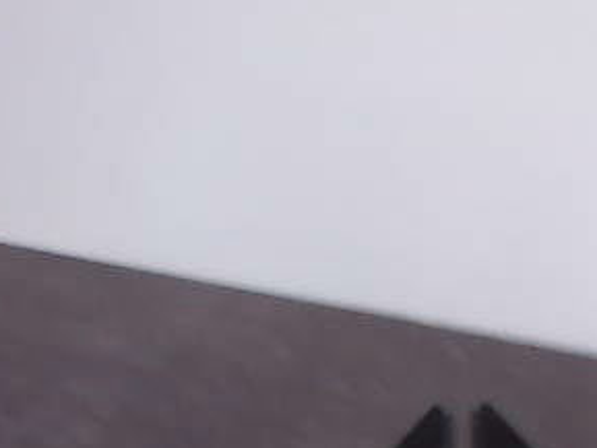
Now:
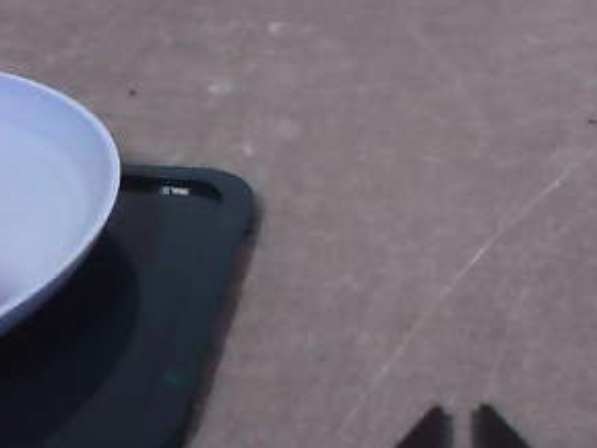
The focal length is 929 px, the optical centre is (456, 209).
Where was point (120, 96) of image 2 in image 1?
out of view
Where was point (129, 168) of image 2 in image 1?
out of view
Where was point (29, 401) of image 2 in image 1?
out of view
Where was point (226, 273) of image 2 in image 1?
out of view
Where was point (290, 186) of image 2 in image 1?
out of view
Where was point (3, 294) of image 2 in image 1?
out of view
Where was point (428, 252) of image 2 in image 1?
out of view
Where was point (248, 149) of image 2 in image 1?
out of view
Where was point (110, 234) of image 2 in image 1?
out of view
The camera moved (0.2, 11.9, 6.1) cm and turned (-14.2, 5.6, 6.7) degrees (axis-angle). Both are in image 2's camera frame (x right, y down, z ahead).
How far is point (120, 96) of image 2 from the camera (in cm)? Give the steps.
Match in image 1: out of view, so can't triangulate
Depth: about 45.5 cm
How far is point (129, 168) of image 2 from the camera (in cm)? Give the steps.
Match in image 1: out of view, so can't triangulate
Depth: about 38.9 cm
